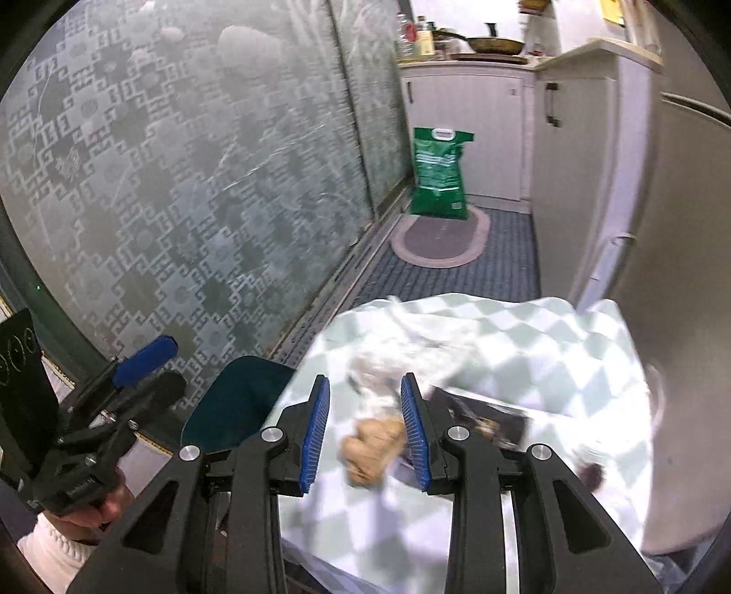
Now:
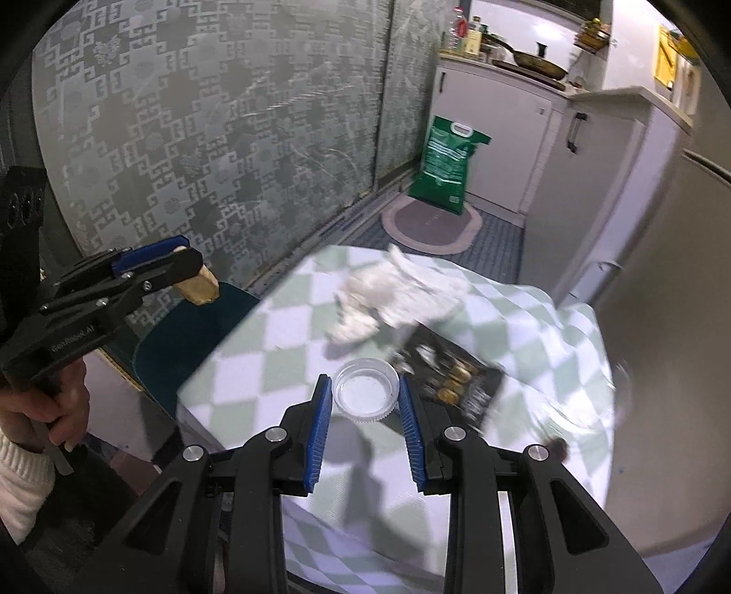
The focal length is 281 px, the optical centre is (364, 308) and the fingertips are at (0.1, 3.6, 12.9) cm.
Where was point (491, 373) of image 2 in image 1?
[514, 421]
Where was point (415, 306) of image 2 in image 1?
[430, 366]
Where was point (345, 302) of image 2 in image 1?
[359, 383]
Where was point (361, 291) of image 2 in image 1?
[371, 371]
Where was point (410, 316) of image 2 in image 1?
[426, 379]
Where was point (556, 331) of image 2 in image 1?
[579, 346]
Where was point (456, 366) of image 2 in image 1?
[477, 426]
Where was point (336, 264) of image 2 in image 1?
[345, 336]
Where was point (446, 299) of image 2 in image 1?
[458, 349]
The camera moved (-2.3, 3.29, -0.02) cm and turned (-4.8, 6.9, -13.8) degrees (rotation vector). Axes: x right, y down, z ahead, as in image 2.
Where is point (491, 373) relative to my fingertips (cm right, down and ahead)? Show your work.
Same point in image 1: (514, 421)
Lens distortion: too large to triangulate
Depth by eye ~ 15.5 cm
Right of the camera ~ 7.7 cm
Down from the camera ~ 3.9 cm
From the fingertips = (right, down, depth) - fingertips = (7.7, 3.9, 15.5) - (0.1, 3.6, 12.9) = (7.6, 0.3, 2.6) cm
If I closed now, would that point be between the fingertips? no
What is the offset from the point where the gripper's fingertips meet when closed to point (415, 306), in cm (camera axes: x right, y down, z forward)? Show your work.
Same point in image 1: (430, 366)
Lens distortion: small
Without the rotation = (430, 366) rotated by (4.8, -6.9, 13.8) degrees = (382, 351)
Parallax in y = 351 - 306 = 45 px
Pixels from centre = 351 - 308 = 43 px
Depth = (focal length * move down - pixels from centre * move ahead) / parallax = (281 * 3.29 - 43 * (-0.02)) / 45 = (924.49 - (-0.86)) / 45 = 925.35 / 45 = 20.6 cm
Right of the camera = (x - centre x) * depth / focal length = (415 - 364) * 20.6 / 281 = 3.7 cm
Down from the camera = (y - centre y) * depth / focal length = (306 - 308) * 20.6 / 281 = -0.1 cm
From the fingertips = (right, down, depth) - fingertips = (3.7, -0.1, 20.6) - (0.1, 3.6, 12.9) = (3.6, -3.7, 7.7) cm
If I closed now, would that point be between the fingertips? no
